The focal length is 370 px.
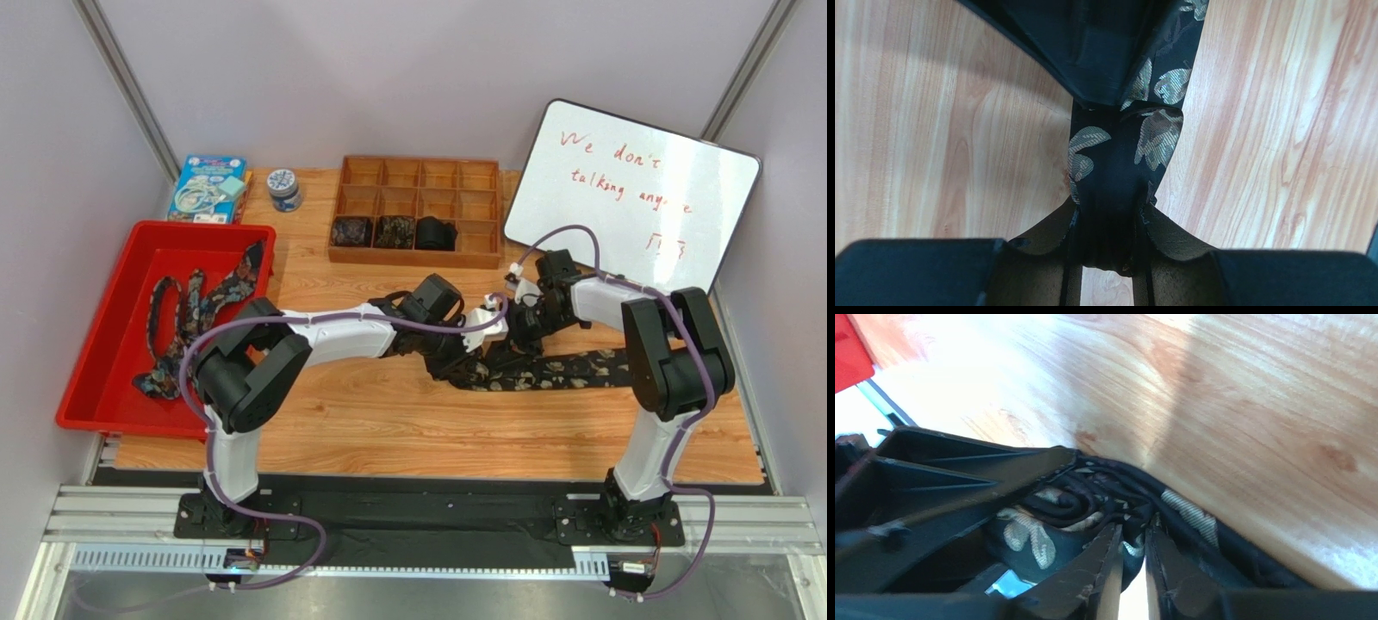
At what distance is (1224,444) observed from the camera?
110mm

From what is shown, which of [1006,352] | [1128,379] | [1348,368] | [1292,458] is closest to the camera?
[1348,368]

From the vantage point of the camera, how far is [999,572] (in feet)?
0.532

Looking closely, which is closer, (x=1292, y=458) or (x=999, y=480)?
(x=1292, y=458)

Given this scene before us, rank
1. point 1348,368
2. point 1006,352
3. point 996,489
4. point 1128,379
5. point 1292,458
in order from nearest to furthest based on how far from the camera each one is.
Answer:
point 1348,368
point 1292,458
point 1128,379
point 996,489
point 1006,352

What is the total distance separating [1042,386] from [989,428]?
109 millimetres

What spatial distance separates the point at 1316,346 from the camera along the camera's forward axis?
0.075 metres

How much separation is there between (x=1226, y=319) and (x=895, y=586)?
15.3 centimetres

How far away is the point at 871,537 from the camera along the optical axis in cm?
11.9

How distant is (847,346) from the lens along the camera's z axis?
443mm

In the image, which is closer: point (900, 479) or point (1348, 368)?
point (1348, 368)

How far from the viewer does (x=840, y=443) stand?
15.9 centimetres

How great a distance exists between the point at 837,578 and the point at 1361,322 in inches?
5.72

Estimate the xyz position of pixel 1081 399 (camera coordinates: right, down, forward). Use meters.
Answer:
(-0.010, -0.028, 0.157)

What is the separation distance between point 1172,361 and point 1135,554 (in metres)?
0.075

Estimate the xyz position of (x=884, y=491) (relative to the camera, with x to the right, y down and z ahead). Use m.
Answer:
(-0.089, 0.010, 0.155)

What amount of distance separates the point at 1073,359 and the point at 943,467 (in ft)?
0.246

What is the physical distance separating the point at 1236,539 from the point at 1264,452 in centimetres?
3.8

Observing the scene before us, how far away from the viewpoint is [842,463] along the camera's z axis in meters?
0.160

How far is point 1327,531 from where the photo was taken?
9.7 centimetres

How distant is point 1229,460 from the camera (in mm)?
111

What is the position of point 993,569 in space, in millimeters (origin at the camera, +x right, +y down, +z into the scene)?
(-48, 44, 160)

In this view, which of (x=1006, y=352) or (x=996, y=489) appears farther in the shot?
(x=1006, y=352)
